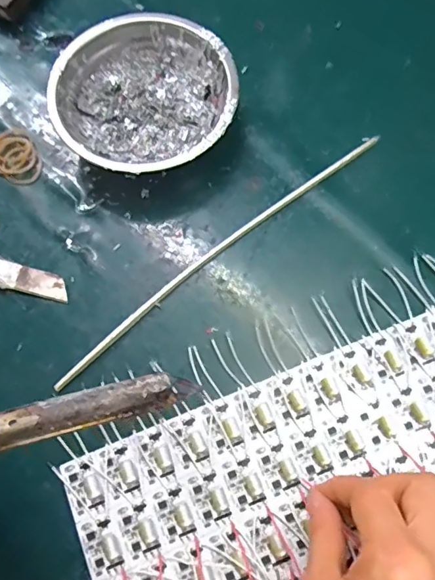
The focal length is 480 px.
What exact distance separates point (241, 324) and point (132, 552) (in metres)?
0.151

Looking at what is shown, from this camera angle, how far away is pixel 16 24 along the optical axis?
39.1 cm

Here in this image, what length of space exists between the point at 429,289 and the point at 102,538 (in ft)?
0.851

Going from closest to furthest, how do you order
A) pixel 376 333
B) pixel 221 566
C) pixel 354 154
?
pixel 221 566 < pixel 376 333 < pixel 354 154

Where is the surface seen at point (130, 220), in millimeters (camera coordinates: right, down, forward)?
(-62, -50, 346)

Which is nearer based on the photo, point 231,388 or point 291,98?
point 231,388

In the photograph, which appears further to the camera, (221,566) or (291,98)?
(291,98)

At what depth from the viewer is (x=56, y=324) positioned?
12.67 inches

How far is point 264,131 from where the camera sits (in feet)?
1.190

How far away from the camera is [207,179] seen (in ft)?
1.159

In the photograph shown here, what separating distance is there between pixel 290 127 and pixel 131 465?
263 millimetres

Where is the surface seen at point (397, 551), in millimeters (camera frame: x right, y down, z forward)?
(77, 112, 202)

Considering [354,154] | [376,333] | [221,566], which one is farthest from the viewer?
[354,154]

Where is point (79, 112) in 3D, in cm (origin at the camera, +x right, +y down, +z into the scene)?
(-10.0, -12.9, 35.2)

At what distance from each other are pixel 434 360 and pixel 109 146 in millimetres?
269

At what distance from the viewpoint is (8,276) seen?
329mm

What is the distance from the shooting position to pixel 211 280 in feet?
1.077

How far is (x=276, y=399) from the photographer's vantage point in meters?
0.303

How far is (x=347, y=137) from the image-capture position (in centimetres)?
35.5

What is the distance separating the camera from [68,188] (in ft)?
1.159

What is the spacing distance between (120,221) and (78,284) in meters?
0.054

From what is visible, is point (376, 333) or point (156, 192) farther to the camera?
point (156, 192)

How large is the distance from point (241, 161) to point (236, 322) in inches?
4.88
